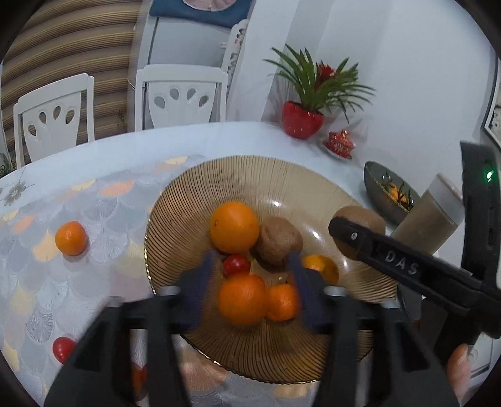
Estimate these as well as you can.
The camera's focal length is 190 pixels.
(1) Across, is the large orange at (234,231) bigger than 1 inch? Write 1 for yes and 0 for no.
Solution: 1
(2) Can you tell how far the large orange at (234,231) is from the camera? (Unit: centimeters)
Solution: Around 19.5 centimeters.
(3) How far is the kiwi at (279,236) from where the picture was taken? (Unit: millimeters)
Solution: It's 208 millimeters away.
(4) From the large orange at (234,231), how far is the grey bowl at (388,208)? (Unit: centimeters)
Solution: Straight line: 37.8 centimeters.
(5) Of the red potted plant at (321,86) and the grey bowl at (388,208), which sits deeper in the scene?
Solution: That would be the red potted plant.
